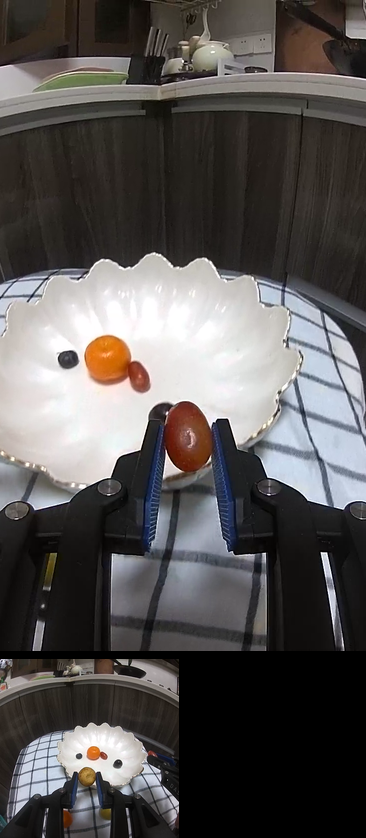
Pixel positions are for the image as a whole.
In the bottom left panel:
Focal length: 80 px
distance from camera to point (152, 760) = 13 cm
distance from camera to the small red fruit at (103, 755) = 29 cm
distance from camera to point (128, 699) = 44 cm
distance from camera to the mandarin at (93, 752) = 27 cm
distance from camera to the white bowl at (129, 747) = 30 cm
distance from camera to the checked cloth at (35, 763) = 27 cm
